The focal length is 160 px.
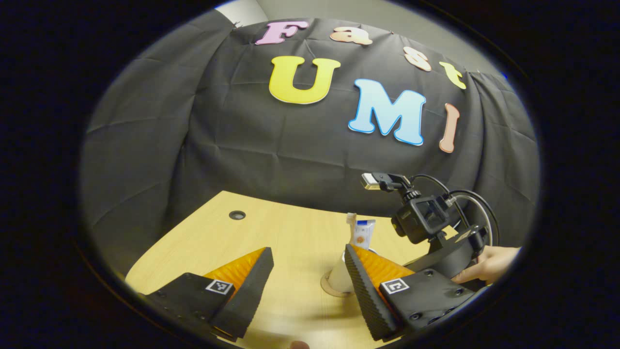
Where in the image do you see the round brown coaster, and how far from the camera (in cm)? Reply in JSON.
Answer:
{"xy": [331, 290], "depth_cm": 27.2}

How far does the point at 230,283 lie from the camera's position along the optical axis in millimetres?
66

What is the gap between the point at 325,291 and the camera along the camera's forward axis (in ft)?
0.887

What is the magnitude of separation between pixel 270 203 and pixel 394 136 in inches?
29.17

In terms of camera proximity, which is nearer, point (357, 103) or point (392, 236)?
point (392, 236)

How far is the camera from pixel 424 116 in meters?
0.648

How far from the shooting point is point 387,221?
2.153 ft

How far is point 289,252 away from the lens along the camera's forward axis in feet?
1.295

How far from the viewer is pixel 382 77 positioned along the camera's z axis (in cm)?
62.6

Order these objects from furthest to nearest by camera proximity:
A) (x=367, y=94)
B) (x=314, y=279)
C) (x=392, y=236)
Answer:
(x=367, y=94)
(x=392, y=236)
(x=314, y=279)

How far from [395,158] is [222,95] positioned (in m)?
1.061

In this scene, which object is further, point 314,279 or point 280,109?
point 280,109

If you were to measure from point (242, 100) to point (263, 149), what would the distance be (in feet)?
1.111

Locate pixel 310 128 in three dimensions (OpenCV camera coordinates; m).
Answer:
(0.002, -0.279, 0.728)

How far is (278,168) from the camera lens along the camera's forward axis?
78.7 centimetres

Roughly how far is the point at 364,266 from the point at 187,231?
509 millimetres

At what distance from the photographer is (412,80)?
1.967 feet

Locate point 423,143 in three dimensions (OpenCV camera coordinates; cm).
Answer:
(65.6, -23.2, 69.9)
